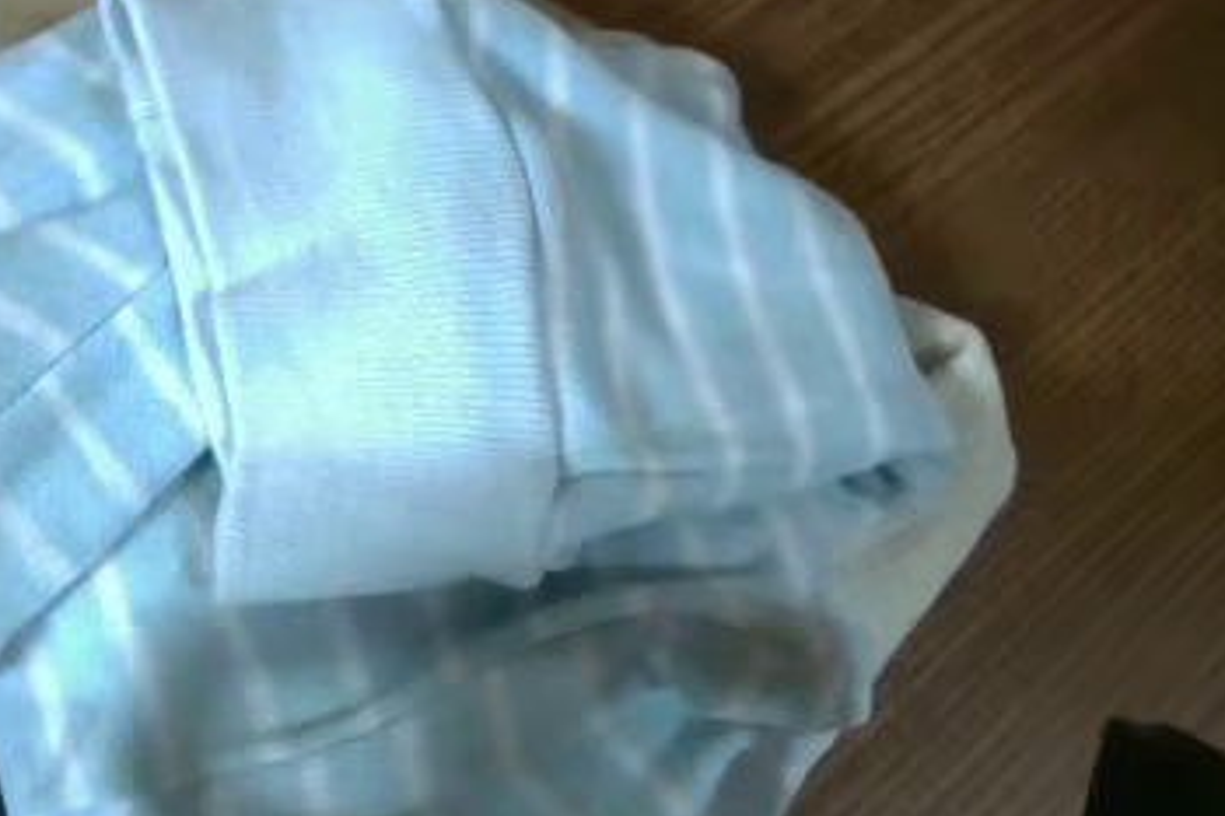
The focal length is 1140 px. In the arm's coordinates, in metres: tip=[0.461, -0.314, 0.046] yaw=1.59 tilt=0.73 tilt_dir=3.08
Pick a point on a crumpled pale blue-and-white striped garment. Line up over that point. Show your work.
Crumpled pale blue-and-white striped garment: at (481, 397)
Where the gripper would land: (550, 756)
Gap right in the image ~ -0.008 m
Gap up in the image ~ 0.036 m
Image right, in the arm's axes = (cos(yaw), sin(yaw)) = (cos(1.59), sin(1.59)) = (-0.019, 1.000)
Image up, in the arm's axes = (-sin(yaw), cos(yaw)) = (-1.000, -0.019)
Move = gap right * image right + gap up * image up = -0.008 * (-0.019, 1.000) + 0.036 * (-1.000, -0.019) = (-0.036, -0.009) m
New position = tip + move = (0.461, -0.314) + (-0.036, -0.009) = (0.425, -0.323) m
Length of the move = sqrt((-0.036)**2 + (-0.009)**2) = 0.037 m
Lined up already (within 0.02 m)? 0.037 >= 0.02, so no
